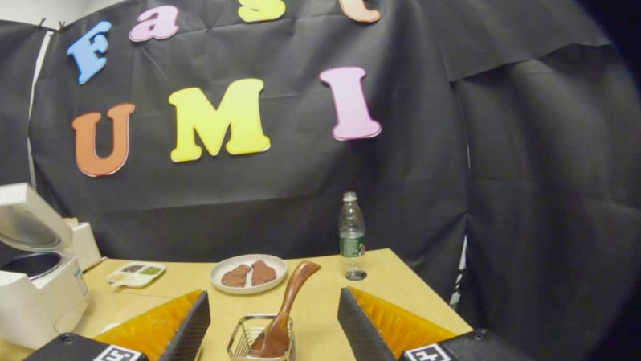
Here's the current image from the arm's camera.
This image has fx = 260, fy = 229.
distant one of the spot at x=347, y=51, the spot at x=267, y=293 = The spot at x=347, y=51
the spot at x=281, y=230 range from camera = 837 mm
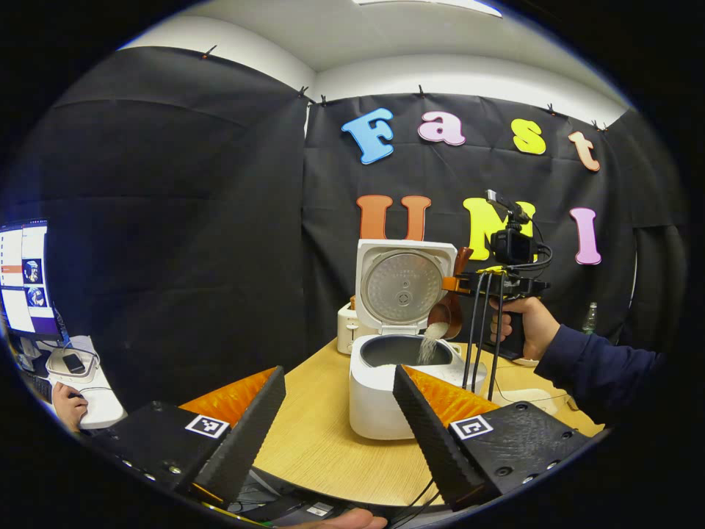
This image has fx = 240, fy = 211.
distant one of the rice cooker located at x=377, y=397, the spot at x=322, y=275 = The spot at x=322, y=275
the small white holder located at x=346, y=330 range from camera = 666 mm
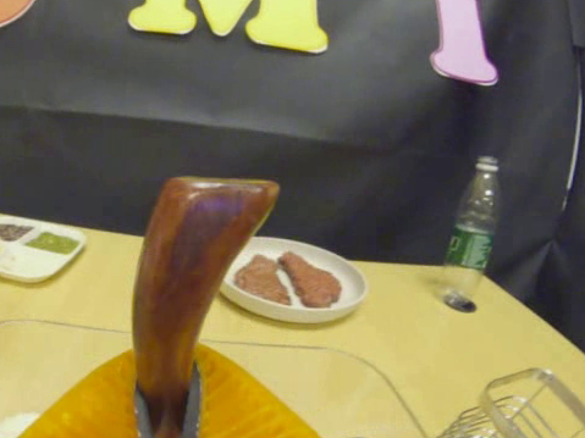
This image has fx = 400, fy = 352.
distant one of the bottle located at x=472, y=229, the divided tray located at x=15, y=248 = The bottle
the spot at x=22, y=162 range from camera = 545 mm
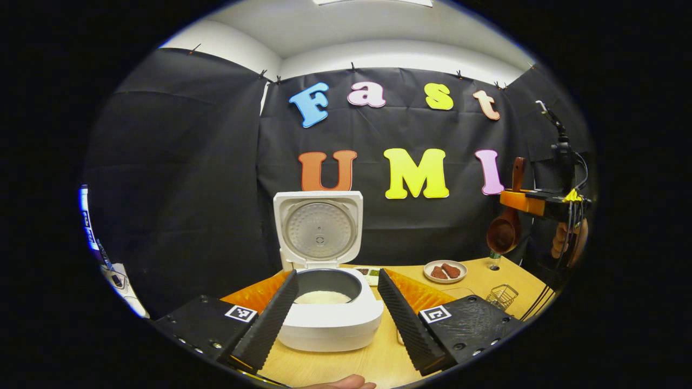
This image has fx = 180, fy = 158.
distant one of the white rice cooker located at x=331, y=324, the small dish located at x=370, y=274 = The small dish
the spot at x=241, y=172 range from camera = 769 mm
